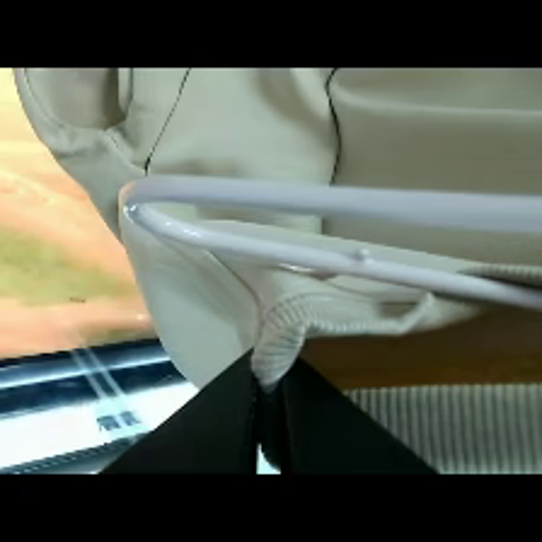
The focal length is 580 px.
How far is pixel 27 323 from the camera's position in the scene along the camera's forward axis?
0.299 m

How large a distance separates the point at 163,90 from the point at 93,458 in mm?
212

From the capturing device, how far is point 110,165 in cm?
26.5

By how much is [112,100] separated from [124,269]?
0.093 m

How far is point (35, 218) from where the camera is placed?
11.21 inches

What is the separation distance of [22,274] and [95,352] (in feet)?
0.203

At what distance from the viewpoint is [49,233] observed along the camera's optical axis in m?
0.290

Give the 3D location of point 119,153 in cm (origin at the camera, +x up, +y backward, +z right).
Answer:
(5.8, -26.4, -6.1)

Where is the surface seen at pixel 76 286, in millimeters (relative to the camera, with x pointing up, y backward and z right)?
(-4, -306, -93)

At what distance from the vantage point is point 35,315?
0.300 metres

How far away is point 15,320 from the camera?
29.6 centimetres

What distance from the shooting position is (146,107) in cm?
26.3

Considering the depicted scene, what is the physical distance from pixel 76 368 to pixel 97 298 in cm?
4.2

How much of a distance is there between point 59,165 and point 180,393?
6.12 inches

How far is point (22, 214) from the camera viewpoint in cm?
28.1

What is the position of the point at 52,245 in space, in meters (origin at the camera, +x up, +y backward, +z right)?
(0.017, -0.293, -0.101)

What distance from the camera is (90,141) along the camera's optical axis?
0.260 m
